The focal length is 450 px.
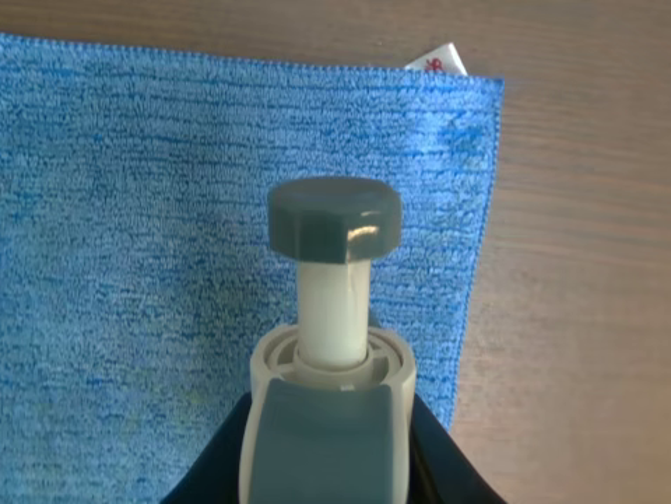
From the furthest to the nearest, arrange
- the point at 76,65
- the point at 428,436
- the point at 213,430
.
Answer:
the point at 213,430
the point at 76,65
the point at 428,436

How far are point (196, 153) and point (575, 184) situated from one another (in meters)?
0.153

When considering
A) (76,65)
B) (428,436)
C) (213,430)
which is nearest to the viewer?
(428,436)

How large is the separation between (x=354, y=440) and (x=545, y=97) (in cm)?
17.0

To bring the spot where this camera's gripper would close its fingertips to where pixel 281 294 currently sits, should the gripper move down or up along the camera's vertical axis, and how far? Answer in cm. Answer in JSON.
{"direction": "up", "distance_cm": 1.9}

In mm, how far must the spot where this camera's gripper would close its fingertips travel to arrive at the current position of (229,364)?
94

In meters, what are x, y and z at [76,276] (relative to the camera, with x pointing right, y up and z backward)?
(-0.100, -0.010, -0.171)

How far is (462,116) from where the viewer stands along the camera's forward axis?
0.175 m

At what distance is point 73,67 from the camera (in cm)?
16.1

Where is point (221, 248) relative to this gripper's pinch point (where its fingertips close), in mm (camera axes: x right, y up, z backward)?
(-41, 37, -79)

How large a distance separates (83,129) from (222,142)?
5.2 cm

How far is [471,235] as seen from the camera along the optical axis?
0.608 feet

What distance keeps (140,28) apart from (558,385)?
22.4 centimetres

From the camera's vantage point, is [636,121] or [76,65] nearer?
[76,65]

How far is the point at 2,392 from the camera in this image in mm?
172

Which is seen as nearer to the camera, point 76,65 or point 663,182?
point 76,65

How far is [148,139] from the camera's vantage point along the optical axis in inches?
6.59

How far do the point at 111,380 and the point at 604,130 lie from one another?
0.735ft

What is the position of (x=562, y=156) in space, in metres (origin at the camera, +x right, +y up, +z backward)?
(0.093, 0.039, -0.189)

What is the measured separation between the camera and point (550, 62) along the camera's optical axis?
7.22 inches

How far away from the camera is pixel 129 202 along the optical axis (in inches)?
6.68

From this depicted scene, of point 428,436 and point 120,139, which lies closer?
point 428,436

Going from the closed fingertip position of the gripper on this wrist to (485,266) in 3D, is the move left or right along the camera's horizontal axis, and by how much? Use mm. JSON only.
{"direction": "right", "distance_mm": 66}

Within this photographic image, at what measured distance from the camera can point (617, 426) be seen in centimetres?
20.7

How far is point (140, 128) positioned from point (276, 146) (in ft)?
0.167

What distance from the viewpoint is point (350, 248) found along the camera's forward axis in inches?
2.68

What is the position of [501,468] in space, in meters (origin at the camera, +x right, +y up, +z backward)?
(0.074, -0.096, -0.203)
